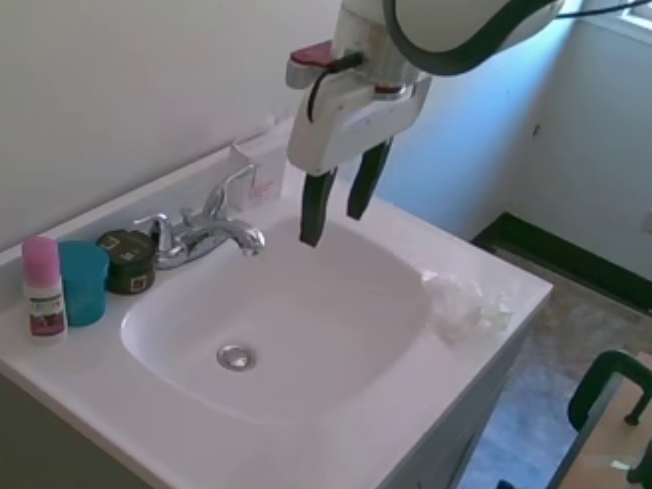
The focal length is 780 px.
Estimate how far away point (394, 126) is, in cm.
77.5
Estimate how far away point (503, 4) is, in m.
0.521
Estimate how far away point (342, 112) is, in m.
0.670
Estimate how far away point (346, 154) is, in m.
0.719
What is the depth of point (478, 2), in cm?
52.4
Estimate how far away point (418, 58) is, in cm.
57.3
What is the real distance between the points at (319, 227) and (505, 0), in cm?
29.5
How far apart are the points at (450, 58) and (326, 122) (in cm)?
13.4
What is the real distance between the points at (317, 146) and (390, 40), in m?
0.106
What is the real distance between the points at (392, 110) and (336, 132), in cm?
10.3
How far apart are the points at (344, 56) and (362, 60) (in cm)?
1.9
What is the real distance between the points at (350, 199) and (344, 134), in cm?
15.3
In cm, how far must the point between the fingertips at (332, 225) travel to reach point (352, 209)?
4.0
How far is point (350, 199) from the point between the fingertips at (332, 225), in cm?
4.3
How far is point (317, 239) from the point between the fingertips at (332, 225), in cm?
5.0
